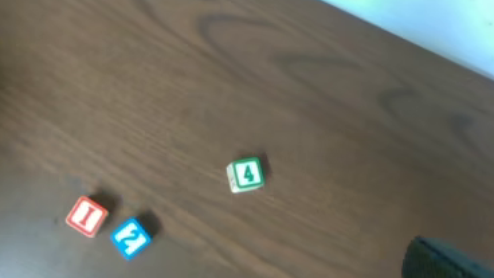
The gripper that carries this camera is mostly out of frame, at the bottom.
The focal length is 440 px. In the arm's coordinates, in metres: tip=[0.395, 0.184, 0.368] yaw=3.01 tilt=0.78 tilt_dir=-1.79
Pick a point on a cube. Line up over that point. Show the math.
Cube: at (246, 176)
Going straight down, the gripper lands at: (152, 269)
Offset right in the image ≈ 0.095 m
Offset up in the image ≈ 0.093 m
Image right, in the arm's axes = (cos(yaw), sin(yaw)) = (cos(3.01), sin(3.01)) = (-0.991, 0.131)
Image up, in the arm's axes = (-sin(yaw), cos(yaw)) = (-0.131, -0.991)
Move = offset right × image right + offset up × image up = 0.095 × (-0.991, 0.131) + 0.093 × (-0.131, -0.991) = (-0.106, -0.080) m
New position = tip + move = (0.395, 0.184) + (-0.106, -0.080) = (0.289, 0.104) m
Length of the move = √((-0.106)² + (-0.080)²) = 0.133 m
Lined up already (within 0.02 m)? 0.133 ≥ 0.02, so no
